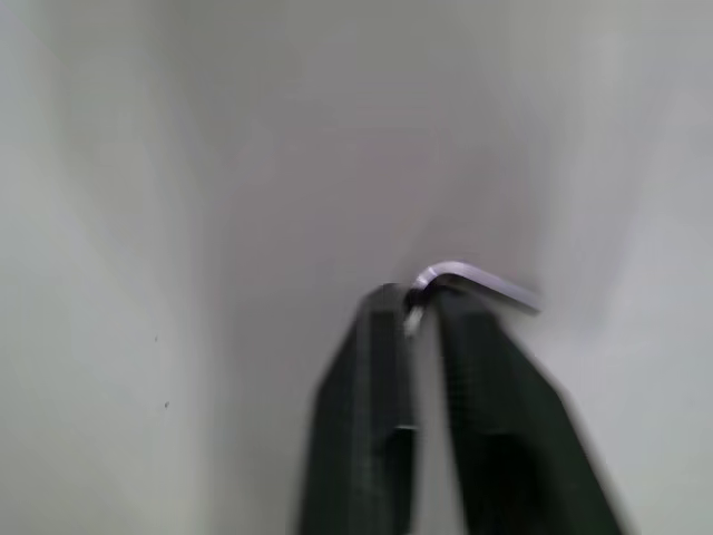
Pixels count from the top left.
How much distance lies between the surface at column 599, row 173 and the surface at column 555, row 168, point to point? [millimeters] Tell me briefly. -> ~10 mm
distance camera the surface at column 612, row 208
[millimeters] Tell me briefly. -> About 97 mm.
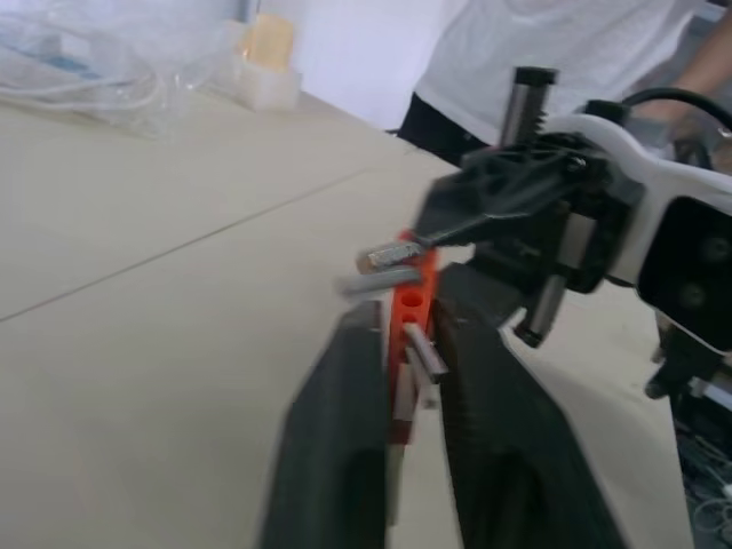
How much distance lies between the surface at column 695, row 94 and the surface at column 236, row 232, point to point? [millimeters] Tell me briefly. -> ~304 mm
distance camera the surface at column 534, row 387
[millimeters] Tell me briefly. -> About 69 mm.
